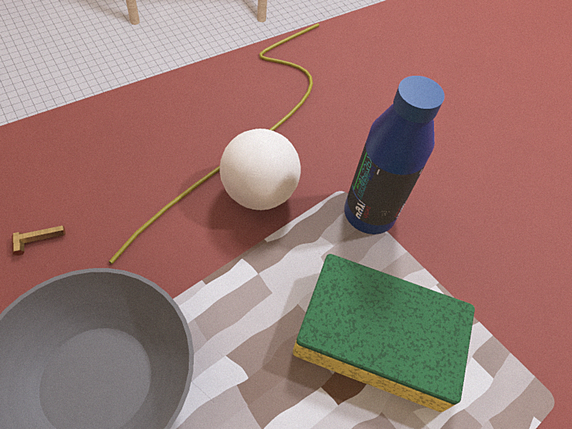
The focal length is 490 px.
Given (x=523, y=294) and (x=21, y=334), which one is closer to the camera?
(x=21, y=334)

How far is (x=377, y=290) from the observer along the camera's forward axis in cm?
36.1

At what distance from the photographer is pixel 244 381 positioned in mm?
349

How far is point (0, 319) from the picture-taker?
0.319 meters

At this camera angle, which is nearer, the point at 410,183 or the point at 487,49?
the point at 410,183

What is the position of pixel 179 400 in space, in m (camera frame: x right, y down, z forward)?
(-0.066, 0.114, 0.305)

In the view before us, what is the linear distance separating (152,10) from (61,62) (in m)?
0.331

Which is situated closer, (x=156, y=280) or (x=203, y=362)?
(x=203, y=362)

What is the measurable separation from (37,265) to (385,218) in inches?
10.87

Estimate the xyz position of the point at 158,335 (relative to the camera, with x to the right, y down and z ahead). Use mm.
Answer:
(-90, 85, 347)

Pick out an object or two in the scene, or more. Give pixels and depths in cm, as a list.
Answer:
- ball (259,169): 37.7 cm
- bottle (394,156): 34.1 cm
- hex key (33,237): 38.8 cm

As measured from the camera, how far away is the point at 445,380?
33.0 centimetres

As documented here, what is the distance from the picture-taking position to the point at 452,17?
604 millimetres

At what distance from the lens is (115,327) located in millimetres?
356

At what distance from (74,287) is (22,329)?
0.042 metres

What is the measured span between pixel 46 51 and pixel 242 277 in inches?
50.10

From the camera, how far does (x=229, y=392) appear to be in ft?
1.128

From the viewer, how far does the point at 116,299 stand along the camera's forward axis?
0.354 meters
